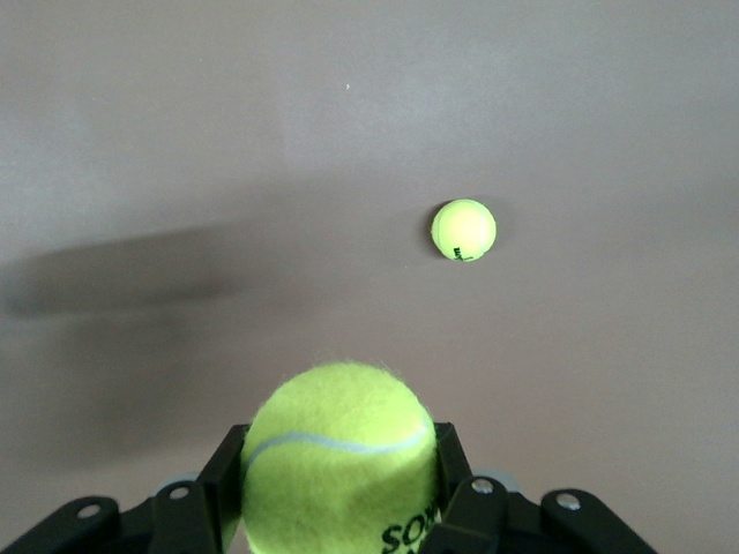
i need the depth for the yellow-green tennis ball near (x=463, y=230)
about 46.3 cm
Grasp planning: width of the yellow-green tennis ball near (x=463, y=230)?
about 6.6 cm
